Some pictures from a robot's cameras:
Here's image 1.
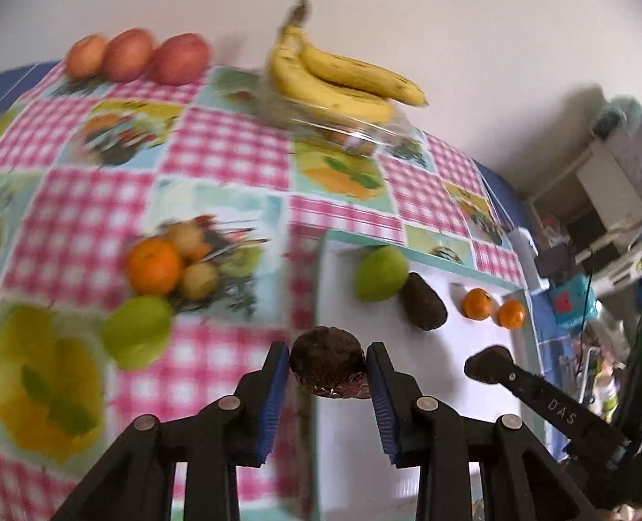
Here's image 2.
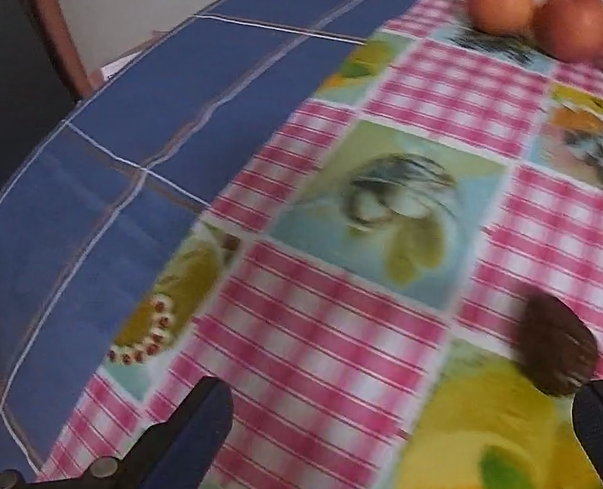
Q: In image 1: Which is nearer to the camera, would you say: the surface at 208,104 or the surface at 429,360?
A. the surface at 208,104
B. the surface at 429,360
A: B
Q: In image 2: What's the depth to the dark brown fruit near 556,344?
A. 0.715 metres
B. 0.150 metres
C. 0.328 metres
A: B
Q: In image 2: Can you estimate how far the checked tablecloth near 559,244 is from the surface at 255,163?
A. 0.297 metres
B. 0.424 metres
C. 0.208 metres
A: C
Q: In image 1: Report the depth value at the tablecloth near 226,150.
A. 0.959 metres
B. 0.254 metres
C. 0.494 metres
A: B
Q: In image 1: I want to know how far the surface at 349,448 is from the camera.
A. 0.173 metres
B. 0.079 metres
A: A
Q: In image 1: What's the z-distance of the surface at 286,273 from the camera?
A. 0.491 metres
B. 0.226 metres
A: B
